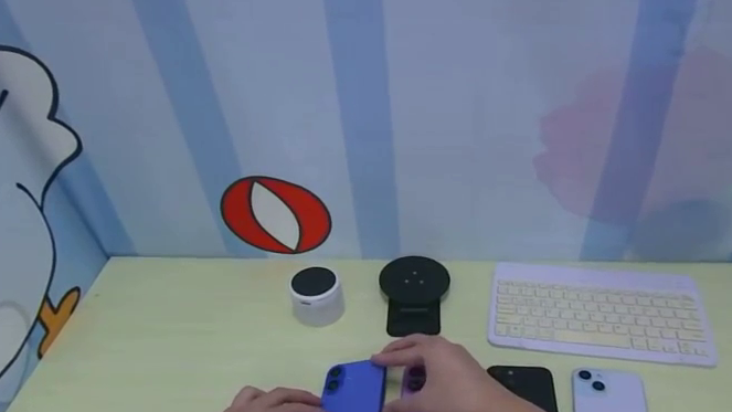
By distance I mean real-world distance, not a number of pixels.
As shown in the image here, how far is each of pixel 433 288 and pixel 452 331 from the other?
0.216 ft

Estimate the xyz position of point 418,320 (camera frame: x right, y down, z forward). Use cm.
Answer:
(6.2, 15.2, 67.3)

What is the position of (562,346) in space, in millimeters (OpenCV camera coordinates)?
(220, 173, 617)

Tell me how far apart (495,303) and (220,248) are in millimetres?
377

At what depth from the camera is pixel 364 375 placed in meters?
0.591

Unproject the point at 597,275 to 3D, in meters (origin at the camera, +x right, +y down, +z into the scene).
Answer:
(0.295, 0.098, 0.709)

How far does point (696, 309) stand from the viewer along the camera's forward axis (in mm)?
646

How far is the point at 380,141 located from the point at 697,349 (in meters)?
0.432

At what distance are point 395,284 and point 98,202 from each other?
40.1 centimetres

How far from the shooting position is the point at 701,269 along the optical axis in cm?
70.9

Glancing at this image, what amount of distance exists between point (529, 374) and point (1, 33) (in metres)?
0.669

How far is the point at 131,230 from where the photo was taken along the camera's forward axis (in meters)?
0.790

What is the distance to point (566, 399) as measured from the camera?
0.563m

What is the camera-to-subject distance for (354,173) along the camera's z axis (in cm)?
67.8

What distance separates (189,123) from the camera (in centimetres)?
66.0

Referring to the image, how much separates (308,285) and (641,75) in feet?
1.417

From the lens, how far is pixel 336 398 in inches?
22.70

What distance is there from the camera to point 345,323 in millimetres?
685
